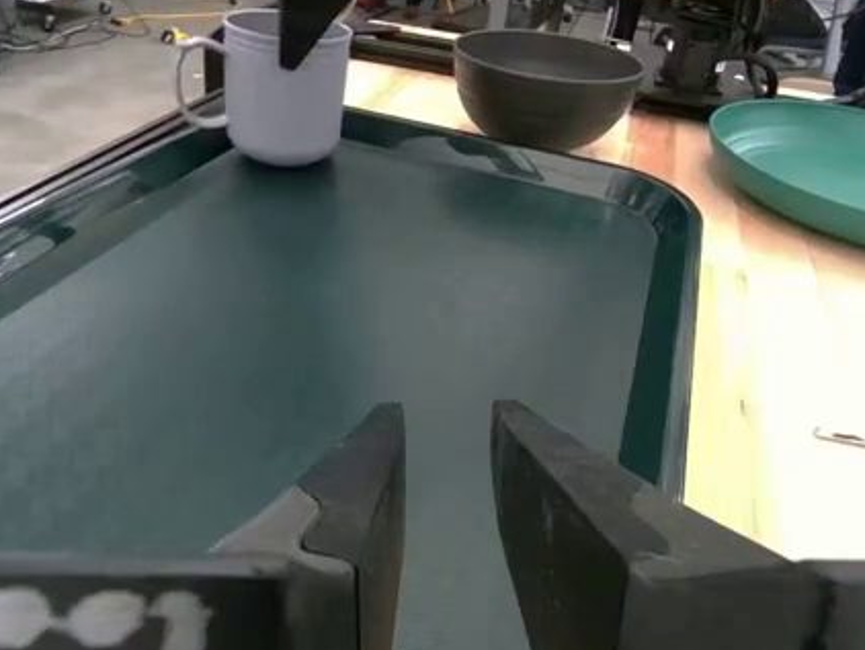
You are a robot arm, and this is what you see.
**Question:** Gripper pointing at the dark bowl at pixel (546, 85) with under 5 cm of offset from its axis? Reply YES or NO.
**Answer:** NO

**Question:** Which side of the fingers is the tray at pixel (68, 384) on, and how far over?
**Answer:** left by 15.0 cm

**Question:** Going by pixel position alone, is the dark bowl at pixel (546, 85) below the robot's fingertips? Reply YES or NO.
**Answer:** NO

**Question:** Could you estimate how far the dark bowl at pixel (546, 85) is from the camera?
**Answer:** 48.3 cm

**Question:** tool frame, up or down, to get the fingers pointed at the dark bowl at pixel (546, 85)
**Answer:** up

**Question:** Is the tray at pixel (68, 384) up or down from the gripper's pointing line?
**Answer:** down

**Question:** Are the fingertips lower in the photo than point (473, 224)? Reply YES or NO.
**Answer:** YES

